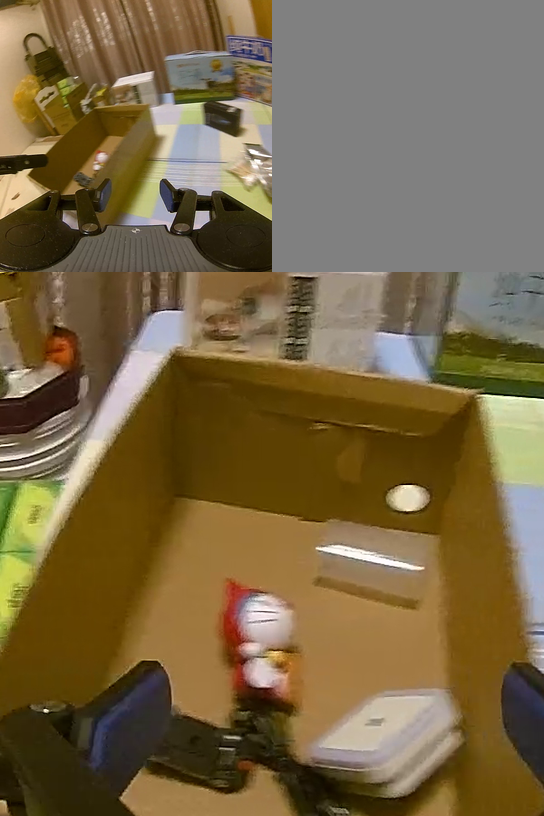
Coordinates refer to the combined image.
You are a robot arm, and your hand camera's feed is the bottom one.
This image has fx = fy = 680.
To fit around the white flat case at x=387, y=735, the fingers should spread 7 cm.
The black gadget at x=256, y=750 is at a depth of 34 cm.
